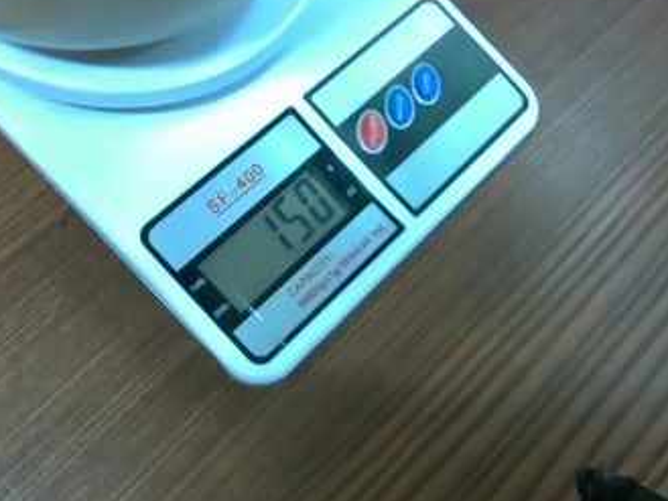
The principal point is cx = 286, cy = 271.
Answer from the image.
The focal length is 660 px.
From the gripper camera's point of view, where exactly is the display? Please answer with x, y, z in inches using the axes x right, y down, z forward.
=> (0.2, -0.7, 8.3)
